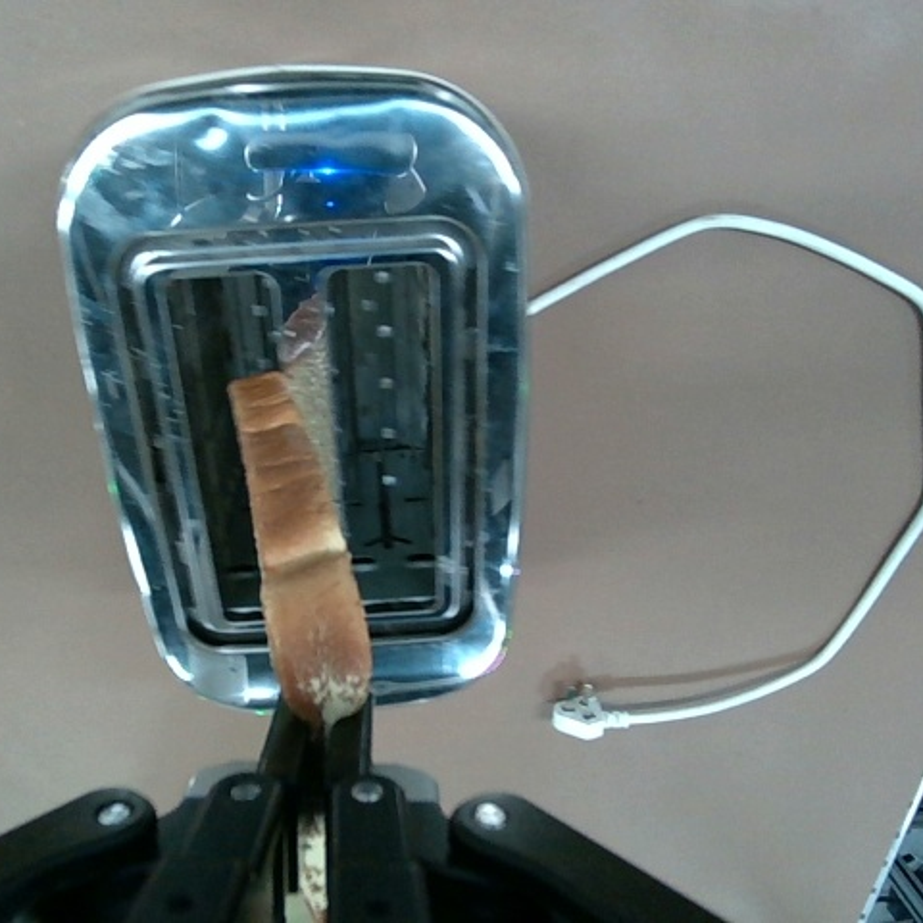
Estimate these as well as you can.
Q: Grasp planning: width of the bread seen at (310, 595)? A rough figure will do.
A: 18 millimetres
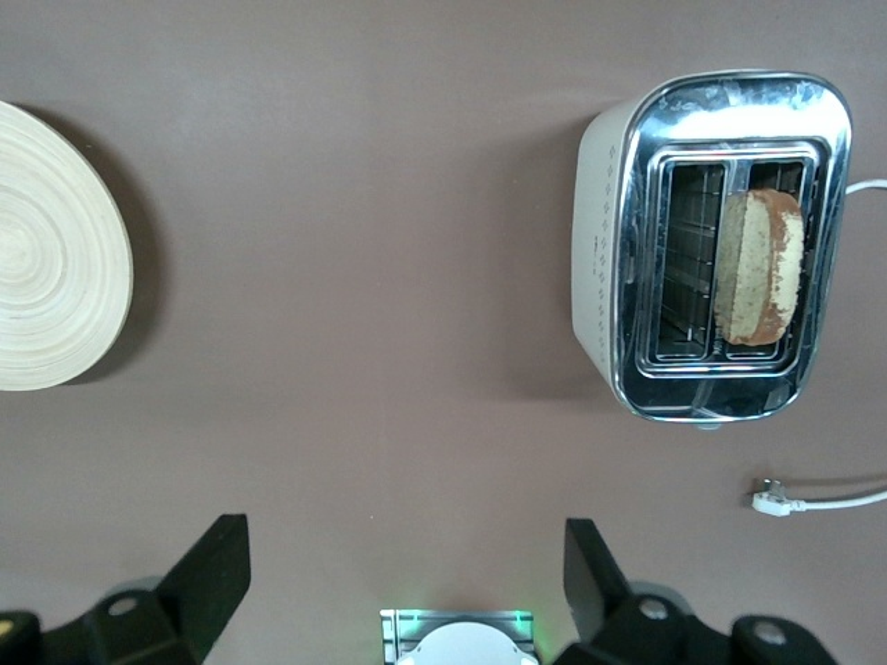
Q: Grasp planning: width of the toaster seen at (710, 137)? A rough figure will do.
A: 205 millimetres
